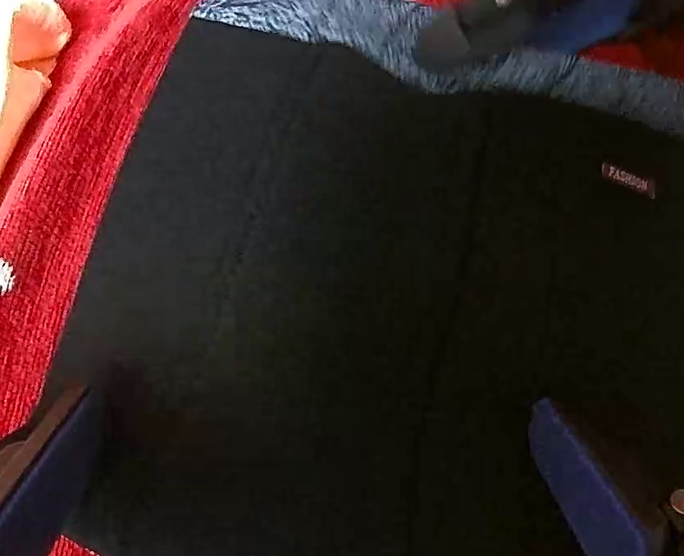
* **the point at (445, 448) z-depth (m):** 0.12
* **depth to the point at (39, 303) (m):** 0.13
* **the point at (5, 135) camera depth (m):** 0.14
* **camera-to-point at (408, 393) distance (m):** 0.12
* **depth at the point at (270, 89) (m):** 0.14
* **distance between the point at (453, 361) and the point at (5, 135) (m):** 0.16
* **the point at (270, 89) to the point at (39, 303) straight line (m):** 0.09
